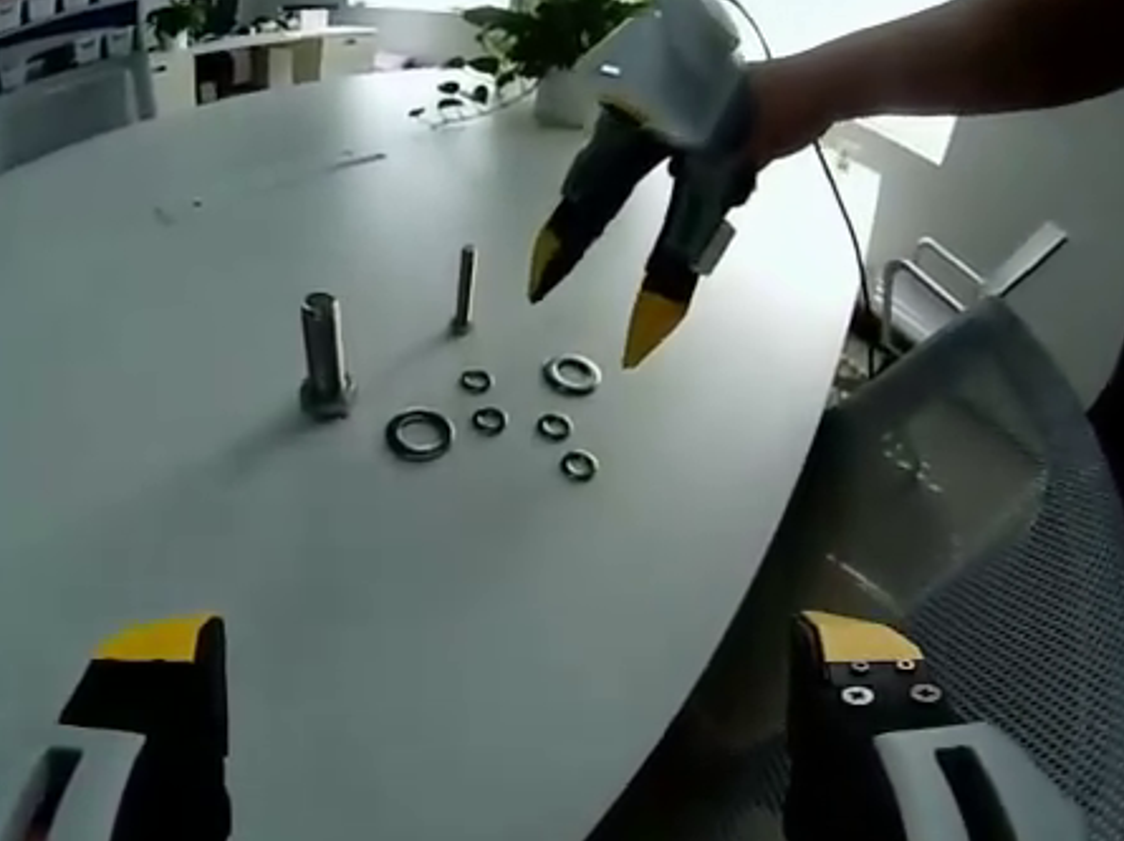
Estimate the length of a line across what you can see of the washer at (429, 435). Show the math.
True span: about 3.4 cm
Edges: (387, 435), (453, 435)
Span in the image = 453 - 387 = 66 px
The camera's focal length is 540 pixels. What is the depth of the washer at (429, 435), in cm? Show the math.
Distance from the camera = focal length * true span / span in the image = 540 * 3.4 / 66 = 27.8 cm
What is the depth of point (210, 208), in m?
0.477
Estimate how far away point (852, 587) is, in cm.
22.9
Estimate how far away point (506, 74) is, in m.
0.806
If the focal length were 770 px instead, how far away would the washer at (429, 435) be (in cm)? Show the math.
Distance from the camera = focal length * true span / span in the image = 770 * 3.4 / 66 = 39.7 cm
